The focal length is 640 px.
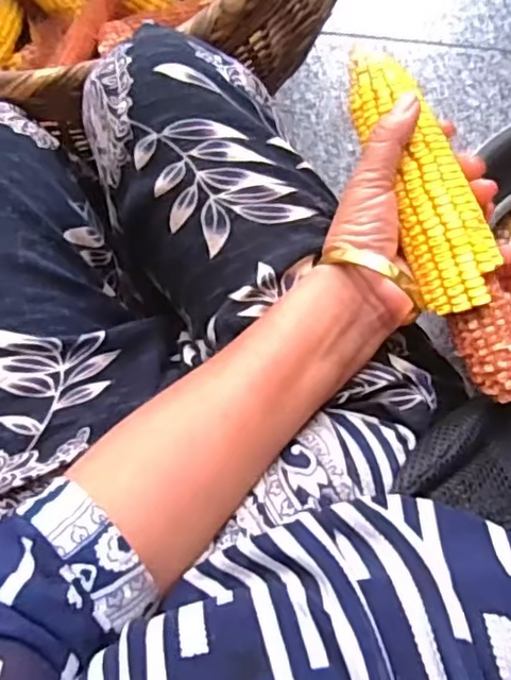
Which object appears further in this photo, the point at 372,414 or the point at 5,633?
the point at 372,414

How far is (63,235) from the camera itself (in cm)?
42.1

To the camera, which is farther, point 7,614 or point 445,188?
point 445,188

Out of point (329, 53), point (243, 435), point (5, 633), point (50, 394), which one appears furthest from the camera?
point (329, 53)

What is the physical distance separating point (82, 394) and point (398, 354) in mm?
191

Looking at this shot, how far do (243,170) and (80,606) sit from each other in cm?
23.2

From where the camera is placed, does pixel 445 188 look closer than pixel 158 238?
Yes

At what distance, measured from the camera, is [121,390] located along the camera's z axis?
41.5 cm

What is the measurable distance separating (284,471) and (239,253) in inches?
4.87

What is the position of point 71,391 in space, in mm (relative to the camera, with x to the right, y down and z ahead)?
(-110, 30, 395)

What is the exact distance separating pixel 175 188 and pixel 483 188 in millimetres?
173

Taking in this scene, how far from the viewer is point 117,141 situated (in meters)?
0.374

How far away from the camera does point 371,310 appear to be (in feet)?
1.124

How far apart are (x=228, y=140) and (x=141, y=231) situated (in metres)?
0.080

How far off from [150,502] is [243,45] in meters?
0.334

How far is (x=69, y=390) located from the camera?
395 millimetres

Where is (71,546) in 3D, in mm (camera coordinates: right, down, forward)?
(-75, 83, 273)

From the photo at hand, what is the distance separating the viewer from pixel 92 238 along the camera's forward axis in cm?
44.3

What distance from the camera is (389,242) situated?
34.0 centimetres

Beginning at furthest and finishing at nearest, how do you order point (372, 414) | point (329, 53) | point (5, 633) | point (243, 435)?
point (329, 53)
point (372, 414)
point (243, 435)
point (5, 633)

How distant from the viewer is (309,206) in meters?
0.374

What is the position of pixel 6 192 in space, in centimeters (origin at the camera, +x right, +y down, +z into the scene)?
(-15.2, -9.1, 39.5)

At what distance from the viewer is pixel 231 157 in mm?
363
